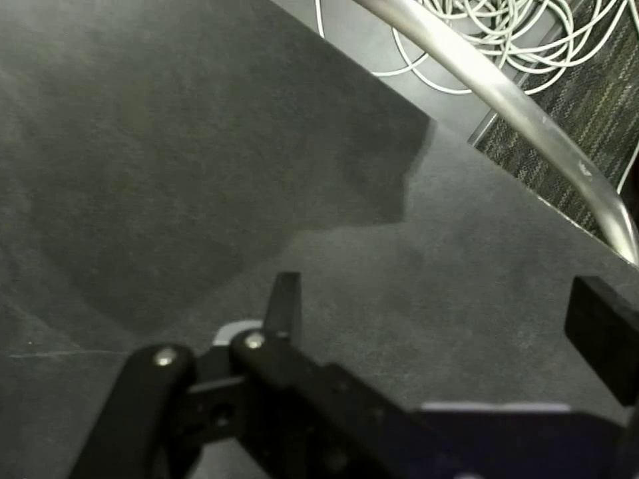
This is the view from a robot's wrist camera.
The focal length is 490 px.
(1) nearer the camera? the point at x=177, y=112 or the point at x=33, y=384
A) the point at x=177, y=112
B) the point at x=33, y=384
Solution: A
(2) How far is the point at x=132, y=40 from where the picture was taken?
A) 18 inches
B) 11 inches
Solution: B
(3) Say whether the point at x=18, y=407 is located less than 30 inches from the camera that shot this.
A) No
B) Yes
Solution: B
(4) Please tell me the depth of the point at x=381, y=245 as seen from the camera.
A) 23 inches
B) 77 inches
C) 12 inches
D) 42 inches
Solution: C
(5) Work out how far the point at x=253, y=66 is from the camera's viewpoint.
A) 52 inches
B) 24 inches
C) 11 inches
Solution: C
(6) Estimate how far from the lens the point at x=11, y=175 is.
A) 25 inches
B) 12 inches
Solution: B
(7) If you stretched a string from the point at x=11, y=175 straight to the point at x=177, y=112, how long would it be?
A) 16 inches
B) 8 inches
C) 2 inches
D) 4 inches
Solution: D
